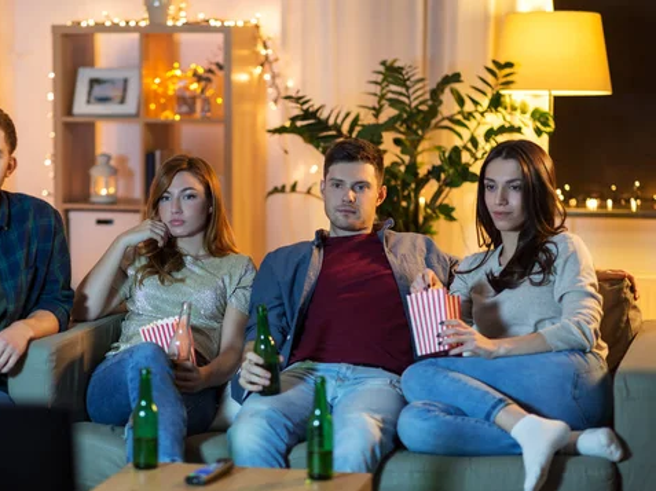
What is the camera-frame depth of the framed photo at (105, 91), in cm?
527.0
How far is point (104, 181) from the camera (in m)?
5.332
